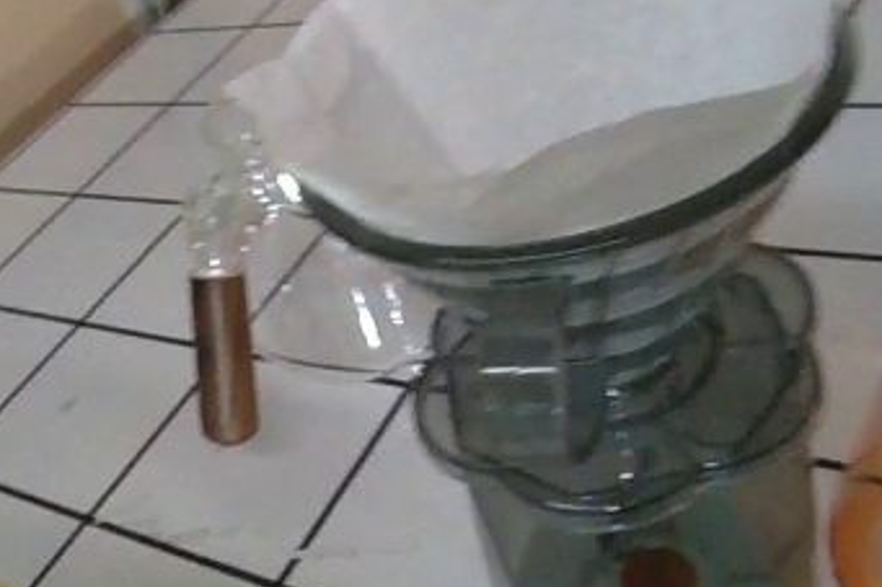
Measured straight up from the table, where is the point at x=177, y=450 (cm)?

Its height is 0.0 centimeters.

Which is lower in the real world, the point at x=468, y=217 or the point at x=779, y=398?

It's the point at x=779, y=398.

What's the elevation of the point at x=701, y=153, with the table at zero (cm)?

Its height is 17.6 centimeters.

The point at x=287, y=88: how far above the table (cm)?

Its height is 18.4 centimeters.

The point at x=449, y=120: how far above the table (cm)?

It's 16.0 centimeters up.

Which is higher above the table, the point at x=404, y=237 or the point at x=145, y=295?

The point at x=404, y=237 is higher.

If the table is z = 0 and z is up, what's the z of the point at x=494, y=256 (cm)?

It's 16.8 centimeters up.

